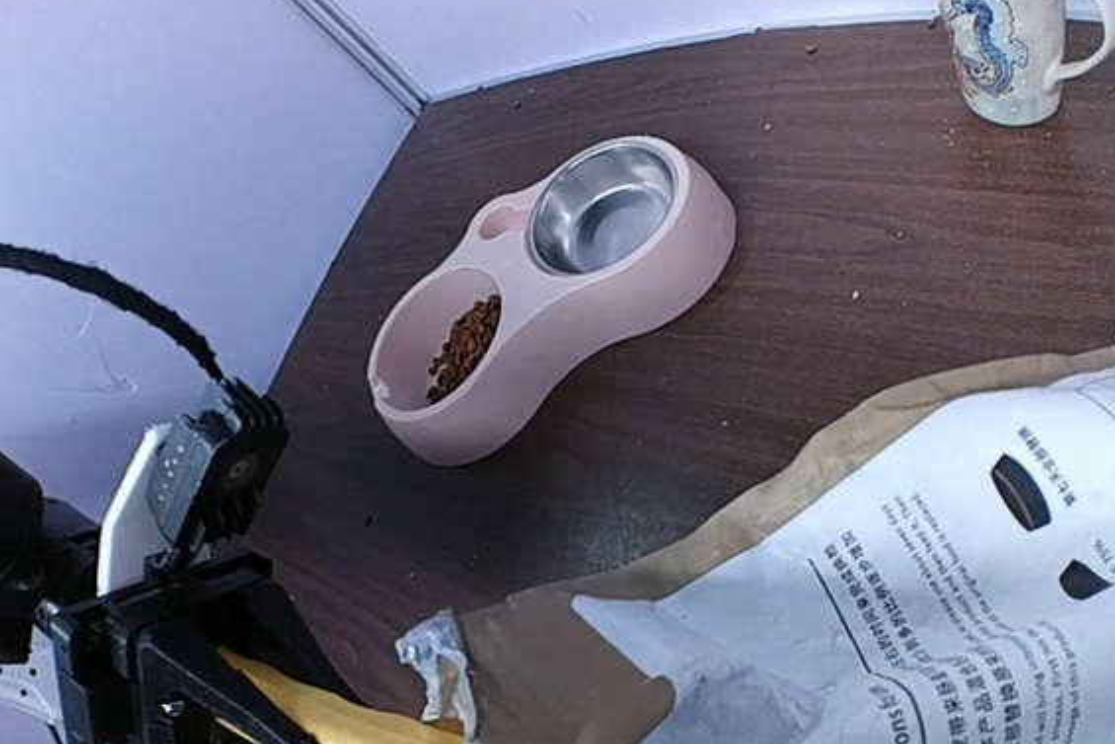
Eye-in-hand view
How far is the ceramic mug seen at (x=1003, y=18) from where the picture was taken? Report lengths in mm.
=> 265 mm
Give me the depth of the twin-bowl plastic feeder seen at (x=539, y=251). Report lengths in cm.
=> 46.6 cm
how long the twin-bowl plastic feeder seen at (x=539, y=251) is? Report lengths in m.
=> 0.284 m
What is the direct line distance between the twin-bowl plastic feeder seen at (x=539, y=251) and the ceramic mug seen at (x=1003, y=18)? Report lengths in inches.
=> 13.7 in
